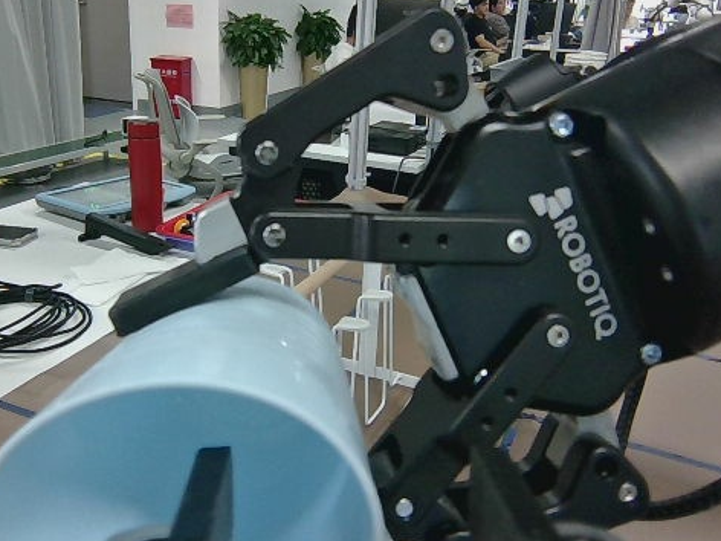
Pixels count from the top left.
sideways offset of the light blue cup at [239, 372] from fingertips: 2.5 cm left
